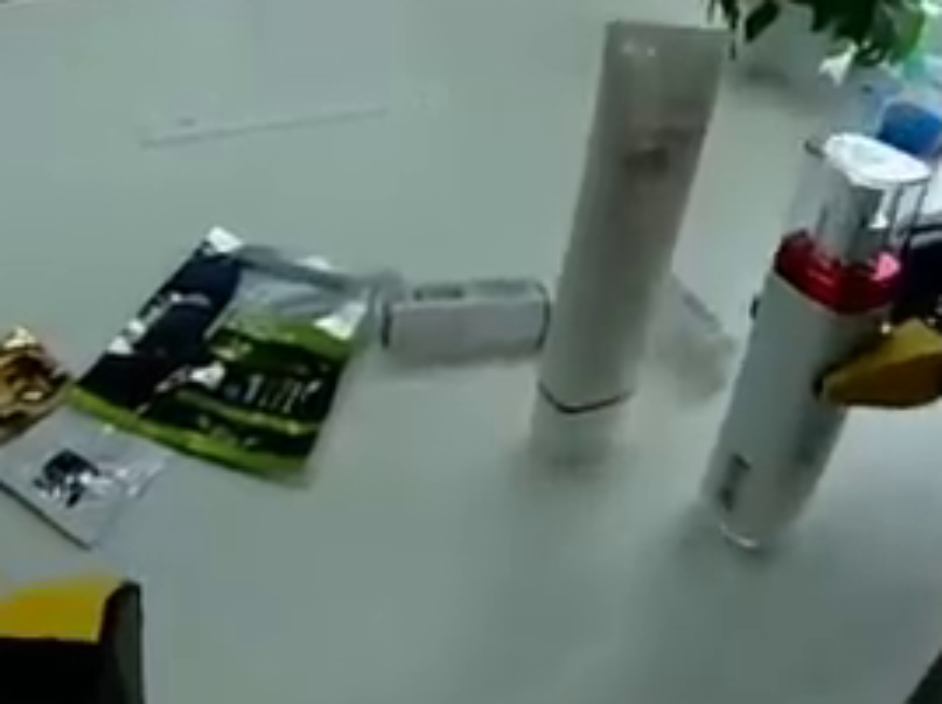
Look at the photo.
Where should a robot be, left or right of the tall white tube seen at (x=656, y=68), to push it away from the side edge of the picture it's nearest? Right
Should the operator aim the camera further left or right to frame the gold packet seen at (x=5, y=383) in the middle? Left
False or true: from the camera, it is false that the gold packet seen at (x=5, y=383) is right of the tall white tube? True
